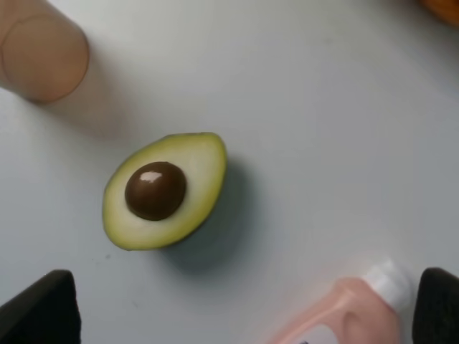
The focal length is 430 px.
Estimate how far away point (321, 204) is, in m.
0.277
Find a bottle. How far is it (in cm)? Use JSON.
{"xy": [345, 315], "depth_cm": 24.5}
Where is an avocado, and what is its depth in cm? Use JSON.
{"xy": [164, 190], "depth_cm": 23.7}
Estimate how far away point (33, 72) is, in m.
0.271
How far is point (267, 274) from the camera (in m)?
0.279
